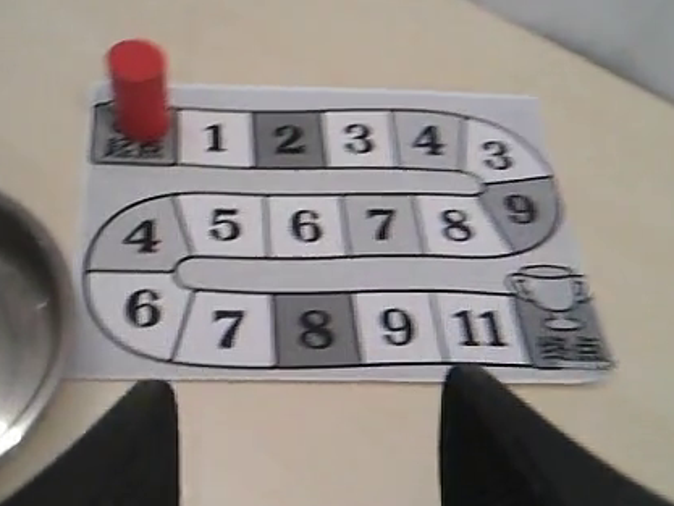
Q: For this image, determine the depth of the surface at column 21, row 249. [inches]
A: 16.1 inches
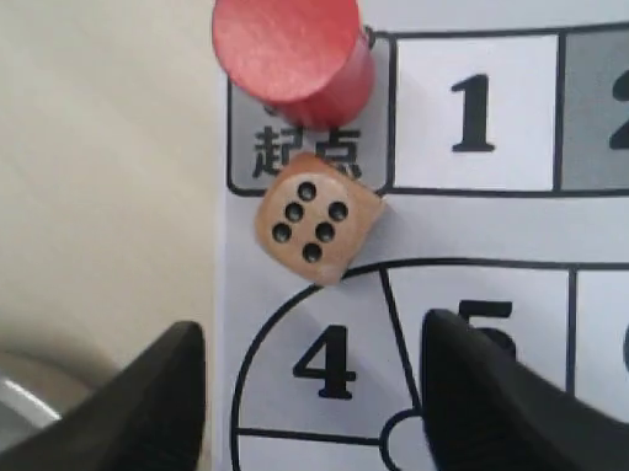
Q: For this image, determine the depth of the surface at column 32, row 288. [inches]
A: 8.2 inches
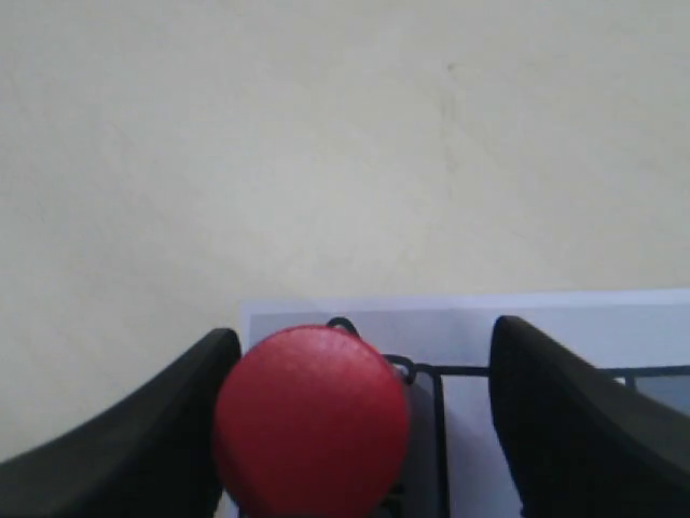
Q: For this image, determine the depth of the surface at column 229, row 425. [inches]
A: 3.7 inches
